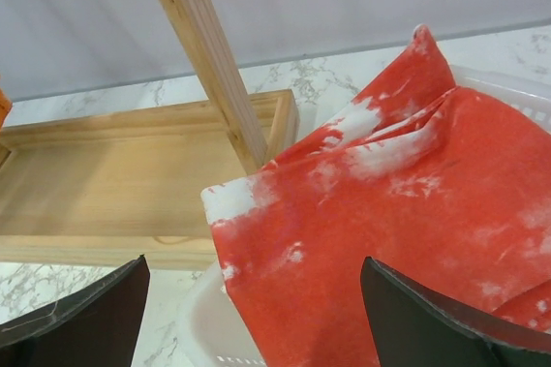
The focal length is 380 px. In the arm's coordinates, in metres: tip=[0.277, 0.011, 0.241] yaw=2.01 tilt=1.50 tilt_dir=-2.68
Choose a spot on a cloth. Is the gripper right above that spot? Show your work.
Cloth: at (429, 177)
Where the gripper would land: (302, 345)
Gap right in the picture ~ 0.104 m
Gap up in the picture ~ 0.123 m
Picture right, in the arm's axes = (cos(yaw), sin(yaw)) = (cos(2.01), sin(2.01)) = (-0.425, 0.905)
Picture up, in the arm's axes = (-sin(yaw), cos(yaw)) = (-0.905, -0.425)
Move = gap right * picture right + gap up * picture up = 0.104 * (-0.425, 0.905) + 0.123 * (-0.905, -0.425) = (-0.156, 0.042) m
Target = tip + move = (0.277, 0.011) + (-0.156, 0.042) = (0.121, 0.053) m
Length of the move = sqrt((-0.156)**2 + 0.042**2) = 0.162 m
Lined up (within 0.02 m)? 0.162 >= 0.02, so no
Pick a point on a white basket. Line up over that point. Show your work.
White basket: at (214, 336)
Where the gripper would land: (302, 345)
Gap right in the picture ~ -0.074 m
Gap up in the picture ~ 0.027 m
Picture right, in the arm's axes = (cos(yaw), sin(yaw)) = (cos(2.01), sin(2.01)) = (-0.425, 0.905)
Picture up, in the arm's axes = (-sin(yaw), cos(yaw)) = (-0.905, -0.425)
Move = gap right * picture right + gap up * picture up = -0.074 * (-0.425, 0.905) + 0.027 * (-0.905, -0.425) = (0.007, -0.078) m
Target = tip + move = (0.277, 0.011) + (0.007, -0.078) = (0.284, -0.067) m
Length of the move = sqrt(0.007**2 + (-0.078)**2) = 0.078 m
Lined up before the move (within 0.02 m)? 0.078 >= 0.02, so no
